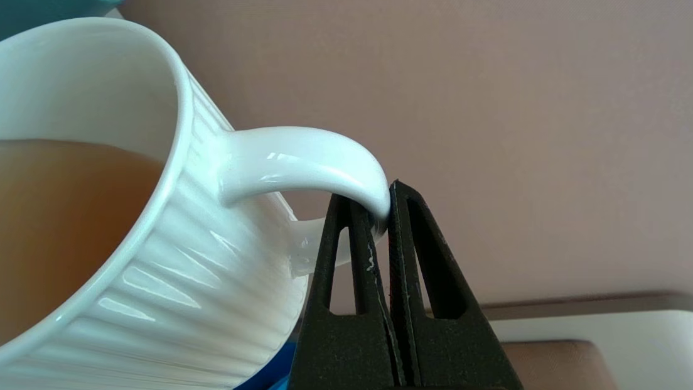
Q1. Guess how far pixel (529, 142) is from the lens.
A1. 35.6 cm

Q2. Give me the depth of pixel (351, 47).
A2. 32.9 cm

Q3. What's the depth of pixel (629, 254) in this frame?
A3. 41.6 cm

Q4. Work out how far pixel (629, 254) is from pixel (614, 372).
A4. 21.4 cm

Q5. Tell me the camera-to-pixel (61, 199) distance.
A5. 13.7 cm

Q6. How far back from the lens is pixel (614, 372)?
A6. 52.5 cm

